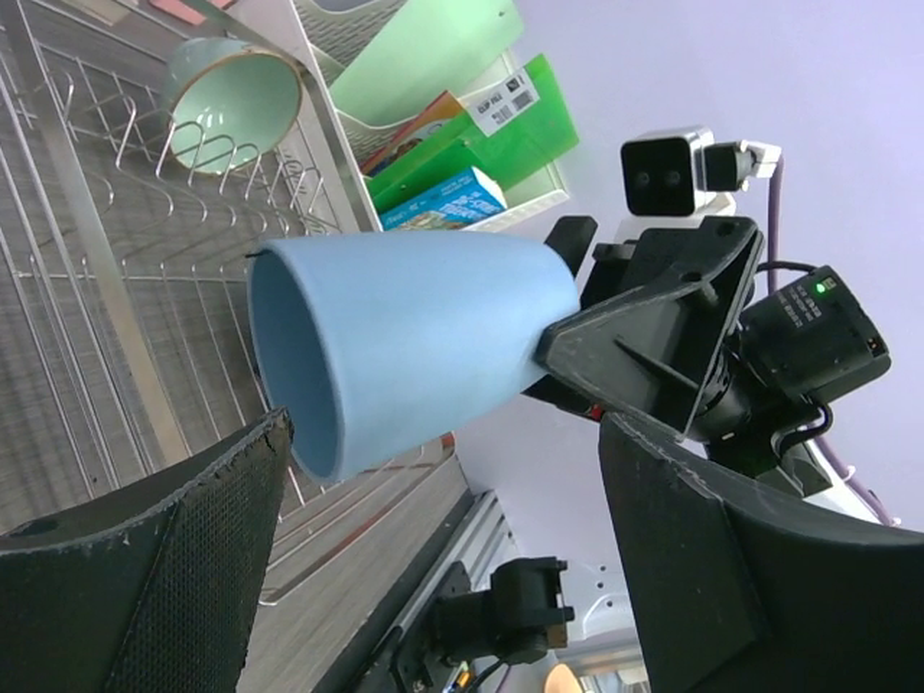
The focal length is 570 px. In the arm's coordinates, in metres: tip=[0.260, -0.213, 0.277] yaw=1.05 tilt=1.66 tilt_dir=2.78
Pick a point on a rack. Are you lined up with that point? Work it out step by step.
Rack: at (91, 205)
Going straight down, the gripper lands at: (374, 449)
Error right in the image ≈ -0.078 m
Error up in the image ≈ 0.141 m
Image right, in the arm's axes = (cos(yaw), sin(yaw)) = (cos(1.05), sin(1.05)) = (0.498, 0.867)
Image up, in the arm's axes = (-sin(yaw), cos(yaw)) = (-0.867, 0.498)
Move = error right · image right + error up · image up = -0.078 · (0.498, 0.867) + 0.141 · (-0.867, 0.498) = (-0.161, 0.003) m
Target = tip + move = (0.260, -0.213) + (-0.161, 0.003) = (0.099, -0.210) m
Distance to move = √((-0.161)² + 0.003²) = 0.161 m
Lined up (within 0.02 m)? 0.161 ≥ 0.02, so no
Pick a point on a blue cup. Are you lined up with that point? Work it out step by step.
Blue cup: at (396, 335)
Going straight down, the gripper lands at: (374, 449)
Error right in the image ≈ -0.020 m, after correcting for the viewing angle (in raw pixels, the point is right of the landing spot)
Error up in the image ≈ 0.016 m
Image right, in the arm's axes = (cos(yaw), sin(yaw)) = (cos(1.05), sin(1.05)) = (0.498, 0.867)
Image up, in the arm's axes = (-sin(yaw), cos(yaw)) = (-0.867, 0.498)
Move = error right · image right + error up · image up = -0.020 · (0.498, 0.867) + 0.016 · (-0.867, 0.498) = (-0.024, -0.009) m
Target = tip + move = (0.260, -0.213) + (-0.024, -0.009) = (0.236, -0.222) m
Distance to move = √((-0.024)² + (-0.009)²) = 0.026 m
Lined up (within 0.02 m)? 0.026 ≥ 0.02, so no
